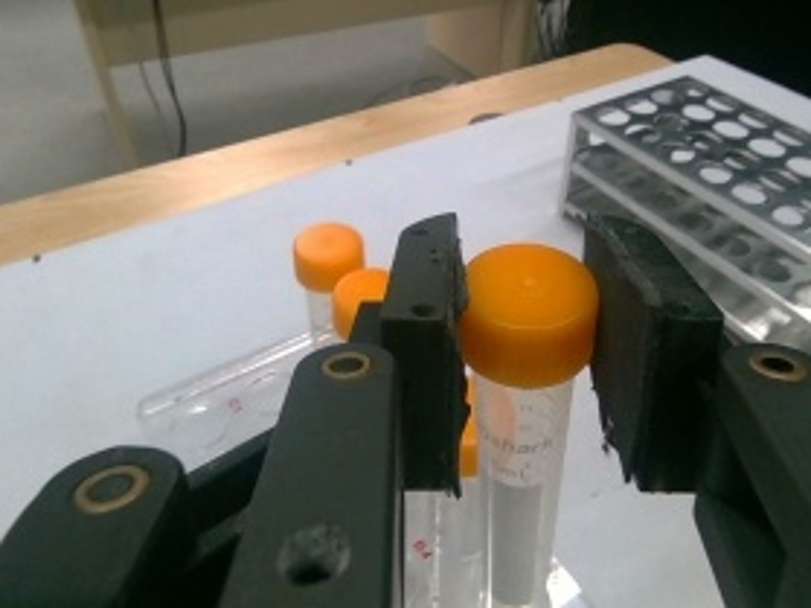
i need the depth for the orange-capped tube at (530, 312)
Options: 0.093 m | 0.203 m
0.093 m
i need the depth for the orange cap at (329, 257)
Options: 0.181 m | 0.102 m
0.181 m
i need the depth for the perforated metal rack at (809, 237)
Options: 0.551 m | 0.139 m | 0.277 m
0.277 m
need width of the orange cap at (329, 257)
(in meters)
0.019 m
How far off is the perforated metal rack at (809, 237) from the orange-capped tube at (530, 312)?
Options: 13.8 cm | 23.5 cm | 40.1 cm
23.5 cm
